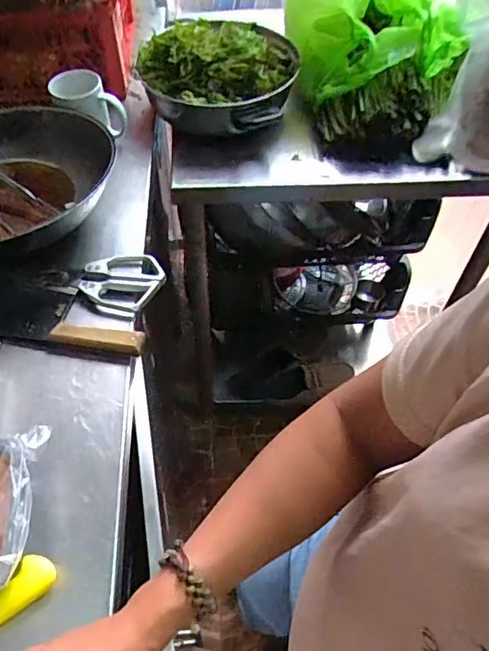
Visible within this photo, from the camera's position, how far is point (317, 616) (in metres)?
0.409

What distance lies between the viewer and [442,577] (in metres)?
0.259

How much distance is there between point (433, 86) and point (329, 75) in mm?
156

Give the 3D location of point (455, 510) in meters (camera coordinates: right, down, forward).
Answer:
(0.098, 0.087, 0.253)

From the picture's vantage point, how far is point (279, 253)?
1.265m

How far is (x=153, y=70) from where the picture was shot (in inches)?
32.12

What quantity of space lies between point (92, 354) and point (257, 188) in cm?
39.8

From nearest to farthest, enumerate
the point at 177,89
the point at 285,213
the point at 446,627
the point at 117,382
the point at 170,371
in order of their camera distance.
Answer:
the point at 446,627, the point at 117,382, the point at 177,89, the point at 285,213, the point at 170,371

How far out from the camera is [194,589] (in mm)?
342

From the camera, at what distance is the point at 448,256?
1652 millimetres

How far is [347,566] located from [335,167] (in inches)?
25.48

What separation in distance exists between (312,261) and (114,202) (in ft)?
2.131

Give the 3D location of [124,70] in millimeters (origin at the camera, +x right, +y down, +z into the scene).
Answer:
(-200, -420, 877)

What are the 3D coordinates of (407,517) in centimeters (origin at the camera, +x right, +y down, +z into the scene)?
(8.6, 10.2, 28.4)

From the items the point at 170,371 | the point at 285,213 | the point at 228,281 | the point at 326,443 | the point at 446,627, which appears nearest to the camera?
the point at 446,627

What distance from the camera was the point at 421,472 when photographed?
0.284 metres

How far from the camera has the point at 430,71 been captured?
2.706 feet

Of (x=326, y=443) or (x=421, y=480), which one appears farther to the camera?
(x=326, y=443)

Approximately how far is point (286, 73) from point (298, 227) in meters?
0.378

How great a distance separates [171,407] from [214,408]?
4.66 inches

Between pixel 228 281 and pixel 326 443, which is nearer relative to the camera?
pixel 326 443

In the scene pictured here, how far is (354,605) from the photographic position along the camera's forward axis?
0.350m

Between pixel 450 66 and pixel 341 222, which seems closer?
pixel 450 66
